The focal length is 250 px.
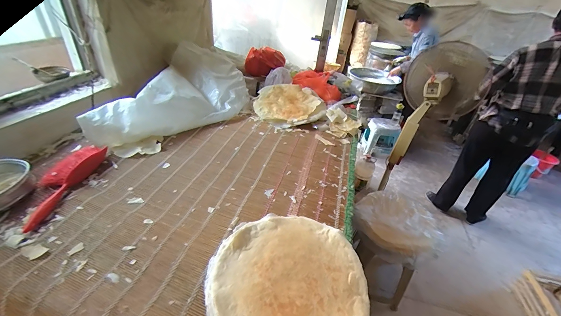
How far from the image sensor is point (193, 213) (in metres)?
0.798

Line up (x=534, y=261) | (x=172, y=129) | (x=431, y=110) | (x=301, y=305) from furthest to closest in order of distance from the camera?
(x=534, y=261) > (x=431, y=110) > (x=172, y=129) > (x=301, y=305)

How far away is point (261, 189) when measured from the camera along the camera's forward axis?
914 millimetres

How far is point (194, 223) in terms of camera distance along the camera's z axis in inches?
30.05

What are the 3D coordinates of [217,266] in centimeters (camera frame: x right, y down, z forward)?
(-15.4, 26.5, 61.5)

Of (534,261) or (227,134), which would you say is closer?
(227,134)

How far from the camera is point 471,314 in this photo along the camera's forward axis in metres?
1.440

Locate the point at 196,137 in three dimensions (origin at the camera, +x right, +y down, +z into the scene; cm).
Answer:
(-40.0, -9.8, 120.5)

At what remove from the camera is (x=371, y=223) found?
1.237 m

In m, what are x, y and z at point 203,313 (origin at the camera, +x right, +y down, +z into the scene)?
(-0.170, 0.343, 0.557)

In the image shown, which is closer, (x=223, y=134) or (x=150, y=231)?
(x=150, y=231)

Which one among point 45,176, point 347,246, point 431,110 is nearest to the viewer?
point 347,246

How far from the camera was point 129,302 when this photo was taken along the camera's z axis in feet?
1.840

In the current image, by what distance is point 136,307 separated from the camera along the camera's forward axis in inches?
21.66

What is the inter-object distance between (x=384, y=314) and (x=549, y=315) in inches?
35.72

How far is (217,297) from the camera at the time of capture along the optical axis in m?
0.554

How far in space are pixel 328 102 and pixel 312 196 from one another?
0.800 metres

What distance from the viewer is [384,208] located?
4.447 ft

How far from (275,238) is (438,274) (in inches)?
60.90

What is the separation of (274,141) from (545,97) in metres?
1.715

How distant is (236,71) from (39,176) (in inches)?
40.67

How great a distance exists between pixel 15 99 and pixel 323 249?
1503 mm
